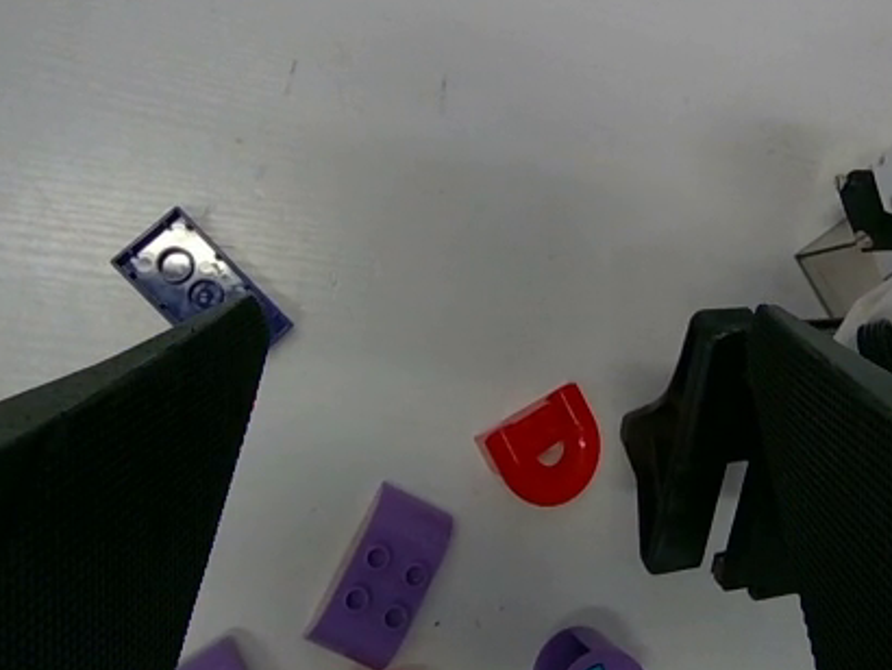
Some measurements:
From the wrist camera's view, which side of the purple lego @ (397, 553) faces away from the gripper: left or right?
left
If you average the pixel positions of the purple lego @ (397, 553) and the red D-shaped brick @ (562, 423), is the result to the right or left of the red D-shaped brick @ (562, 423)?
left
